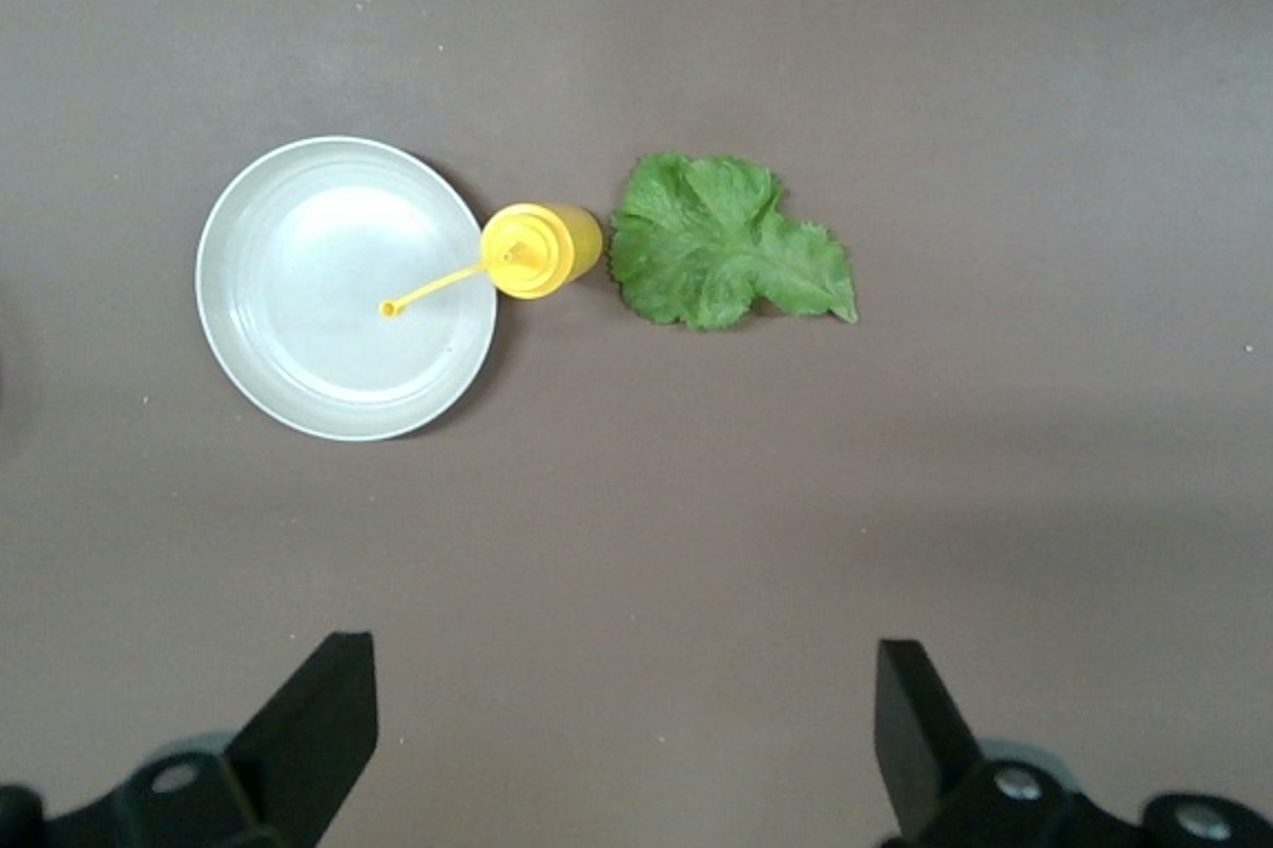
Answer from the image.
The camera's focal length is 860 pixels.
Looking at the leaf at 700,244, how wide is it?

The physical width of the leaf at 700,244 comes out to 102 mm.

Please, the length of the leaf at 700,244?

Measured end to end, the leaf at 700,244 is approximately 147 mm.

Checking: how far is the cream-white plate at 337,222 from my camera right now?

The z-distance from the camera to the cream-white plate at 337,222 is 566 mm.

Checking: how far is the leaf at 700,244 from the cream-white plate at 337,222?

Measured in 3D, the distance from the leaf at 700,244 to the cream-white plate at 337,222 is 241 mm.

